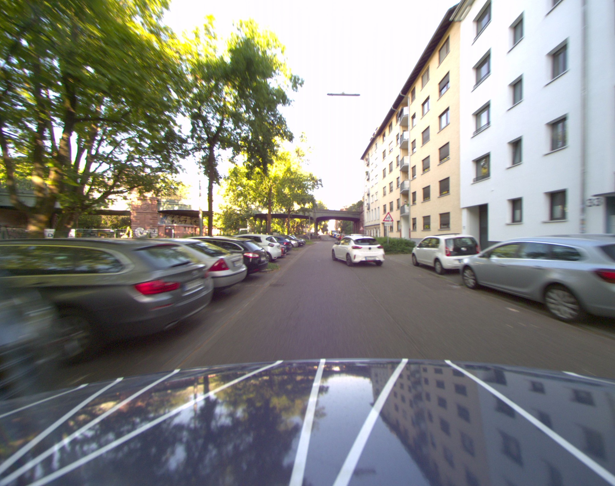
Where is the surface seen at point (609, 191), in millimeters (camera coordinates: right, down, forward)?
(10274, -1745, 7508)

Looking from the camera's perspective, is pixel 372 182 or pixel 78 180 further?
pixel 372 182

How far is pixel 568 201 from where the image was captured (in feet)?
29.0

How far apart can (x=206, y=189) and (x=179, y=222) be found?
33.5 m

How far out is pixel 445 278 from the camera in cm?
888

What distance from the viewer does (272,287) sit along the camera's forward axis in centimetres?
804

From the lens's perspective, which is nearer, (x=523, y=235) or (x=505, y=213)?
(x=523, y=235)

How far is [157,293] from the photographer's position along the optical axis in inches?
129

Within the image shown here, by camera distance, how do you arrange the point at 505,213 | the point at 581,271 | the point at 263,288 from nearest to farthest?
the point at 581,271 → the point at 263,288 → the point at 505,213

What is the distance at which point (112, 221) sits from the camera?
51.2m

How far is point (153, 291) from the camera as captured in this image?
10.4 feet

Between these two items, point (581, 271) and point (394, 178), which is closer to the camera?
point (581, 271)

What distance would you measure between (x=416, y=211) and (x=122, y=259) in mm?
25020

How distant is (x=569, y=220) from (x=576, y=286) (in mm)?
7960

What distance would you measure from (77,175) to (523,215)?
2409 centimetres

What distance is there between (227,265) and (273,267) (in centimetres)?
531

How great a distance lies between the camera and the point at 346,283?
8.17 metres

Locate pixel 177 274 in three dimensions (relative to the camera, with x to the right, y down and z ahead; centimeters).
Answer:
(-188, 46, 372)

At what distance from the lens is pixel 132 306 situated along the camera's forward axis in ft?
10.1

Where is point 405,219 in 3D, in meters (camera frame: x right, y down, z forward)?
(11.81, -2.74, 28.09)

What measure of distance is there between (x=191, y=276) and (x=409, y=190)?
2624 cm

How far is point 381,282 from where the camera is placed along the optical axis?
825 centimetres

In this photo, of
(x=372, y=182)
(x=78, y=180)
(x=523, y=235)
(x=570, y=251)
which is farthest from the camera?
(x=372, y=182)
